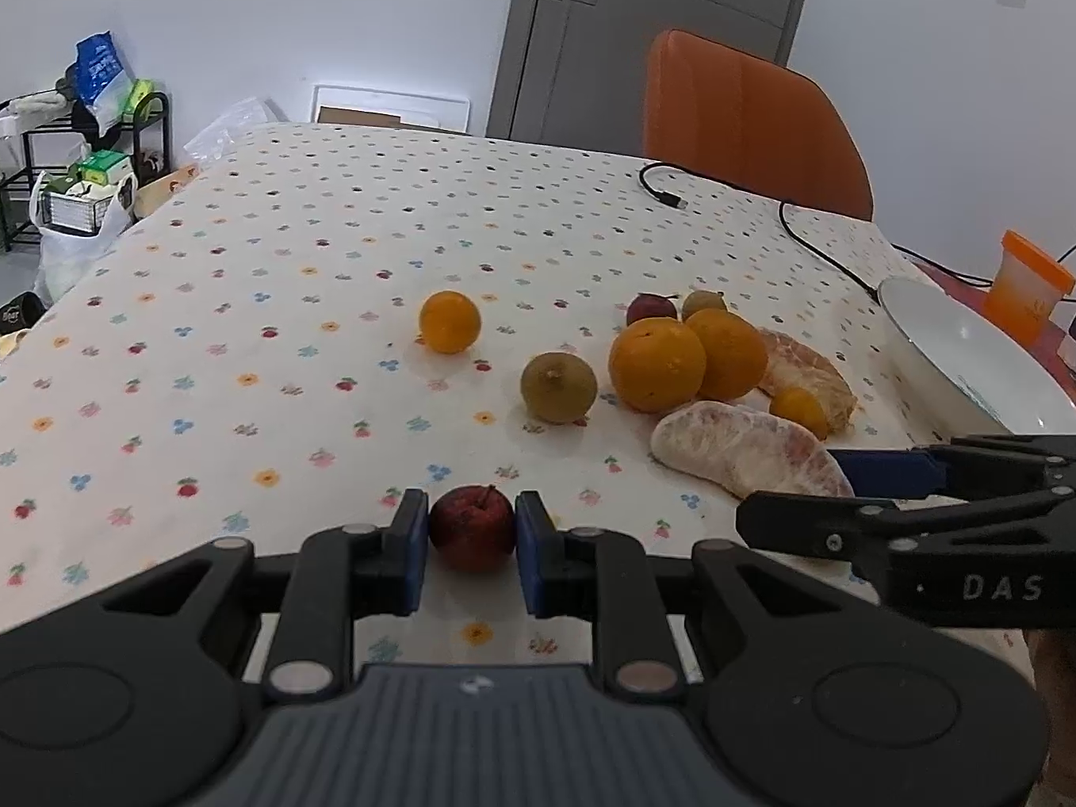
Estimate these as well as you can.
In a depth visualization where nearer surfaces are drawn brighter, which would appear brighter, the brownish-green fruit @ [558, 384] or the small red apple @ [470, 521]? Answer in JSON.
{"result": "the small red apple"}
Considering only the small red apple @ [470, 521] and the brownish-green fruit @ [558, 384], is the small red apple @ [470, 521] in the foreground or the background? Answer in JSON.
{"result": "the foreground"}
